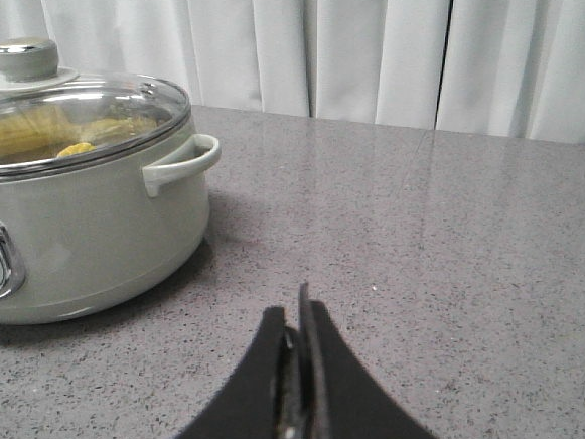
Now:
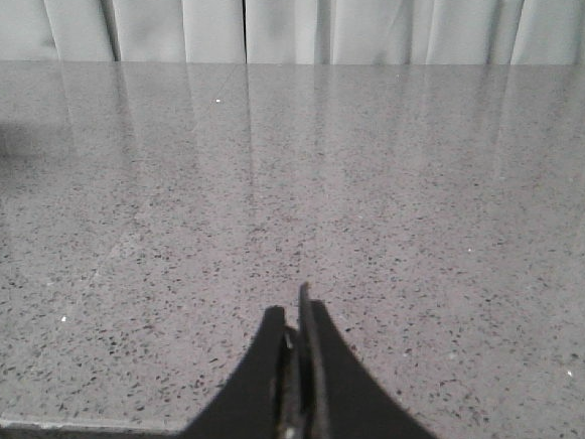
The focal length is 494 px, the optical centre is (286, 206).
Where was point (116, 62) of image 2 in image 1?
[310, 118]
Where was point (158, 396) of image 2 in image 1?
out of view
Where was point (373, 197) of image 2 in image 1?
[570, 362]
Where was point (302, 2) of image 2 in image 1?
[505, 76]
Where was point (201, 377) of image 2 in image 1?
out of view
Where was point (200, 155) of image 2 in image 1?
[391, 264]
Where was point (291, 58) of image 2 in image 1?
[483, 129]
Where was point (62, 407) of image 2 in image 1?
out of view
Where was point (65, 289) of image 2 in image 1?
hidden
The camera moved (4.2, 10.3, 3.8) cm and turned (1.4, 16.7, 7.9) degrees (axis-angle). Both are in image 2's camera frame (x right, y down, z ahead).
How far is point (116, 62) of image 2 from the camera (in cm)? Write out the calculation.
In image 1: (310, 118)
Lens distortion: small
Corrected for the turn = (310, 118) rotated by (-1.4, -16.7, -7.9) degrees = (152, 135)
Parallax in y = 135 - 62 = 73 px
Pixels from centre = 135 - 206 = -71 px
Depth = (focal length * move down - pixels from centre * move ahead) / parallax = (494 * 10.3 - (-71) * 3.8) / 73 = (5088.2 - (-269.8)) / 73 = 5358 / 73 = 73.4 cm
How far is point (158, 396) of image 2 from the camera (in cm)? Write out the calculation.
In image 1: out of view, so can't triangulate
Depth by eye ≈ 19.9 cm
